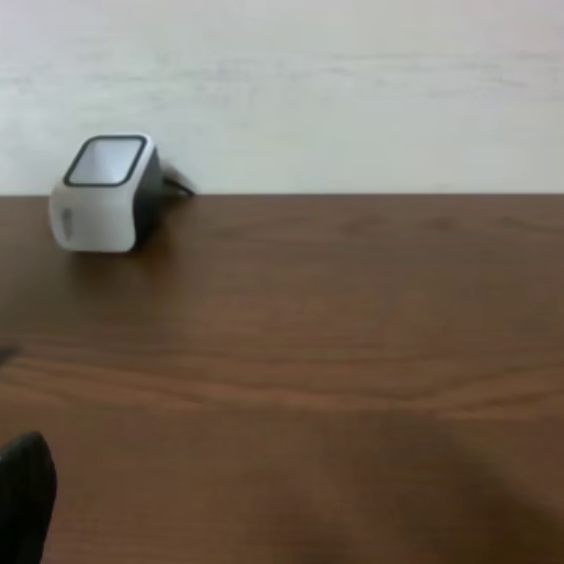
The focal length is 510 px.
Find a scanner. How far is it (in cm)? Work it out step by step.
Position in the image: (107, 193)
Edge pixels: (60, 245), (158, 150)
Apparent span = √((158 - 60)² + (245 - 150)²) = 136 px
Actual span ≈ 13.5 cm
Depth = focal length × actual span / apparent span = 510 × 13.5 / 136 = 50.6 cm
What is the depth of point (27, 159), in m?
0.613
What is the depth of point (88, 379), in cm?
35.0
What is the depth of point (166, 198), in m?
0.610
